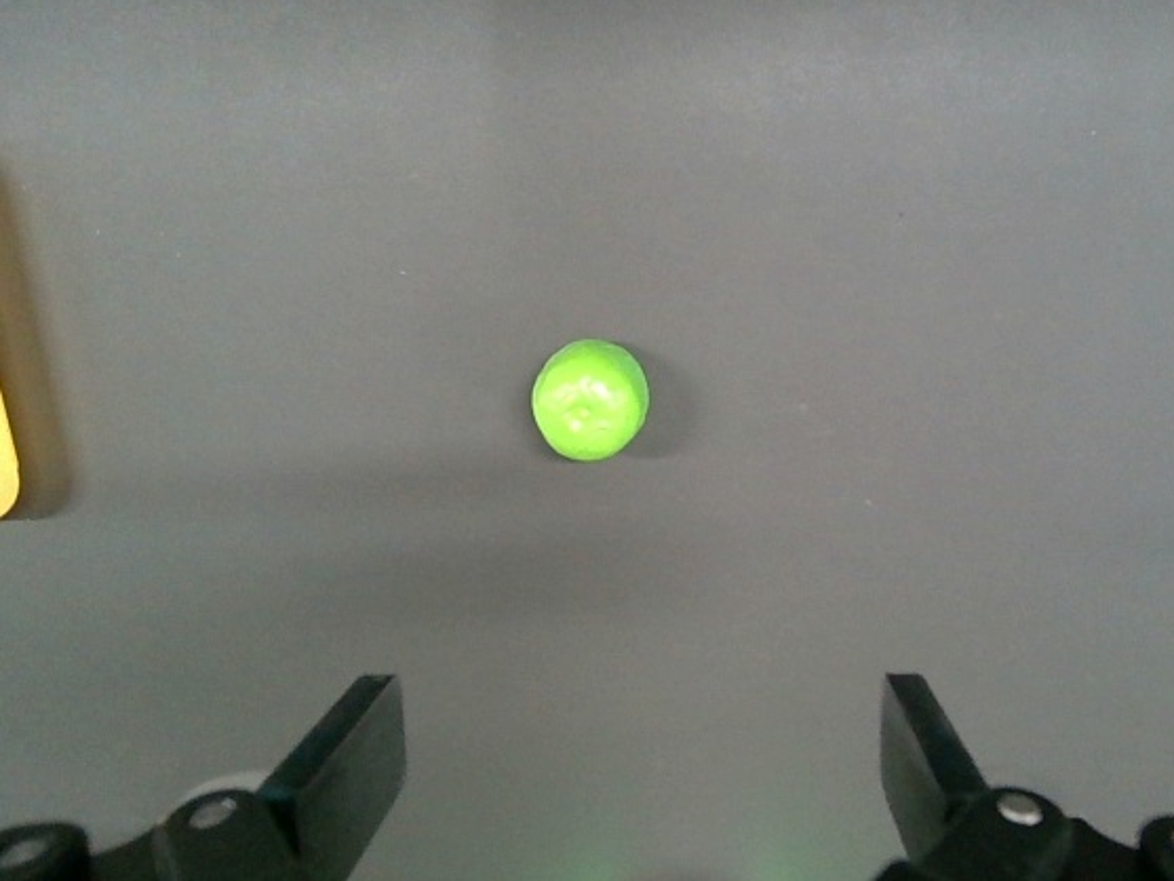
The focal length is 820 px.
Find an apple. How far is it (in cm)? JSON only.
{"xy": [591, 401], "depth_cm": 51.0}
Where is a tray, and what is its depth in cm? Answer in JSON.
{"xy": [7, 460], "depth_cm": 56.3}
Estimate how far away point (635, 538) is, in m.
0.603
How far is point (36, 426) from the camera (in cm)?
58.4
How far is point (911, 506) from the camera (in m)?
0.596
